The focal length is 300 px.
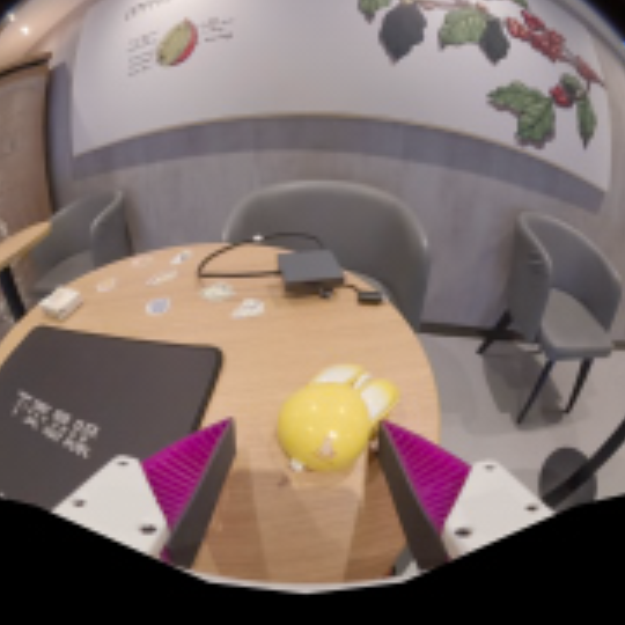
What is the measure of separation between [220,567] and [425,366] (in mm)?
237

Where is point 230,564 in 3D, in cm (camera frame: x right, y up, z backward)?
(-4.6, -14.4, -12.2)

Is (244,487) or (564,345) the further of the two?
(564,345)

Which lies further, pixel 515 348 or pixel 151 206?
pixel 515 348

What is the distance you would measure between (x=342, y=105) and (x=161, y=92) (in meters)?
0.85

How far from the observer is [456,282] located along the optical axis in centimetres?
144.2

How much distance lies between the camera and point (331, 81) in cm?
95.5

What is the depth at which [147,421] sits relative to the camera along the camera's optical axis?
0.650 feet

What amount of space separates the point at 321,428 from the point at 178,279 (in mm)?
319

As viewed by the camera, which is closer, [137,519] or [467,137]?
[137,519]

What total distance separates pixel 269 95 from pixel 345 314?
1.16 m

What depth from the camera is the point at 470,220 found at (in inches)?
48.97

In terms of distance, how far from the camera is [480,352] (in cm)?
147.7

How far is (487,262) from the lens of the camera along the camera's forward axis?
134.6 cm

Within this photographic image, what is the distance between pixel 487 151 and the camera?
1035 mm

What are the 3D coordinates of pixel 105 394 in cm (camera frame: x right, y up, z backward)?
(-18.2, -7.1, -21.5)

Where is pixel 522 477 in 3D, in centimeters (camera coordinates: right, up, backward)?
(88.6, -68.1, -88.5)

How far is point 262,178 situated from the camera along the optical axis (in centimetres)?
127.7

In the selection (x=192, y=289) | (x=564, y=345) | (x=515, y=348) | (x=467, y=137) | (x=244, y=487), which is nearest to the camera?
(x=244, y=487)

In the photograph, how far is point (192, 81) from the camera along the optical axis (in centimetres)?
97.6

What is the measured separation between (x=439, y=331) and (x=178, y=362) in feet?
5.27

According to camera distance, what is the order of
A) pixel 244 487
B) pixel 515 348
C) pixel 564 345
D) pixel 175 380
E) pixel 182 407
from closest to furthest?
1. pixel 244 487
2. pixel 182 407
3. pixel 175 380
4. pixel 564 345
5. pixel 515 348

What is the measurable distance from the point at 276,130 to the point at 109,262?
1.01 m
